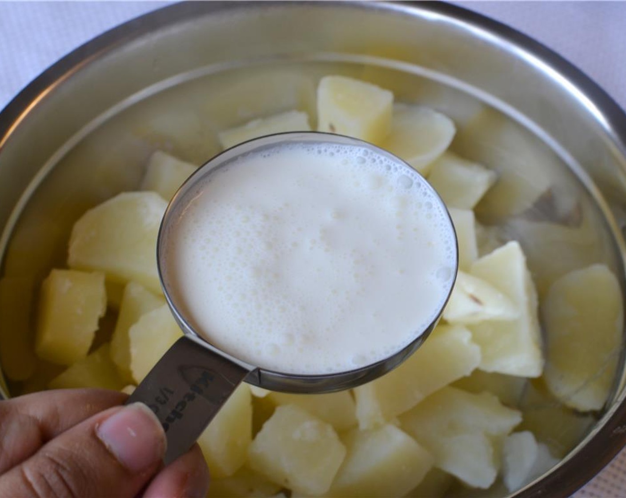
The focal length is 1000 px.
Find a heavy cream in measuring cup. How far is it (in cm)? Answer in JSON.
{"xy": [310, 259], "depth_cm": 24.7}
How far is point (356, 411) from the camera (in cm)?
28.8
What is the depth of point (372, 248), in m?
0.250
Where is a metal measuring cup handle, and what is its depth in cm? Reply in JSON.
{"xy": [188, 392], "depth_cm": 21.9}
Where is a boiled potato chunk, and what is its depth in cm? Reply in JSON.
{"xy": [518, 332], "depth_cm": 29.6}
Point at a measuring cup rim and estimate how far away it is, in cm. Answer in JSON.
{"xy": [274, 375], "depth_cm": 23.0}
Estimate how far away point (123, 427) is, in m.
0.208
